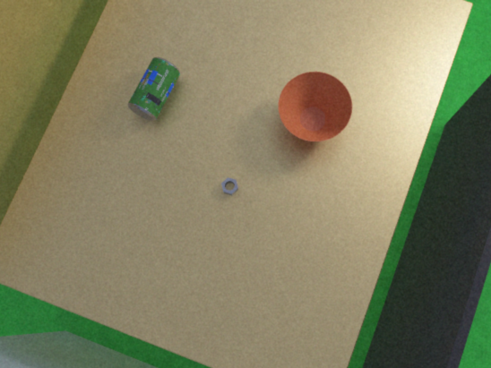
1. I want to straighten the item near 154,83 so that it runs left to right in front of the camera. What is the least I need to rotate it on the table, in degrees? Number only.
64
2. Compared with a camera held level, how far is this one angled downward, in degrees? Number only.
76
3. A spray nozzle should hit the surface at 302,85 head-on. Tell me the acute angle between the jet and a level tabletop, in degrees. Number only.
31
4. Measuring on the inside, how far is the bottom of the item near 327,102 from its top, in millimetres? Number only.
74
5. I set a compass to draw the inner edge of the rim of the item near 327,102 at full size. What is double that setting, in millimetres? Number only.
150
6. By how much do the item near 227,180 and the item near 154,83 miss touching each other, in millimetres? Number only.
198
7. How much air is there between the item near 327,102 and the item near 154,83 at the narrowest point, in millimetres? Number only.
230
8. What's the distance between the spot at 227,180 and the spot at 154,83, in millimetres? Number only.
251
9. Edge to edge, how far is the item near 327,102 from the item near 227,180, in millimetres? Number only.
152
